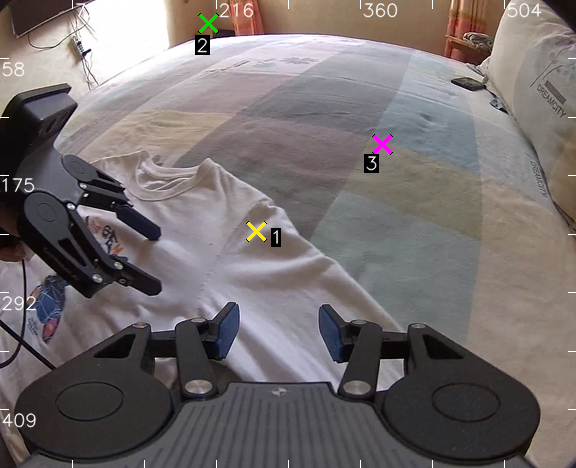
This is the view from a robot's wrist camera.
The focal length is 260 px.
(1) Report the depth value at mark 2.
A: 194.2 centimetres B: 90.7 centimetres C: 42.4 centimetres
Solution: A
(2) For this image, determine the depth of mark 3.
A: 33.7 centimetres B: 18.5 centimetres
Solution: A
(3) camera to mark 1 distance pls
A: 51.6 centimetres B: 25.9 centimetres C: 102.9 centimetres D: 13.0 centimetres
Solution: B
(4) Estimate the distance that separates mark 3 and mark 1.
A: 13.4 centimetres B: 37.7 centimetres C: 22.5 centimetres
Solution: C
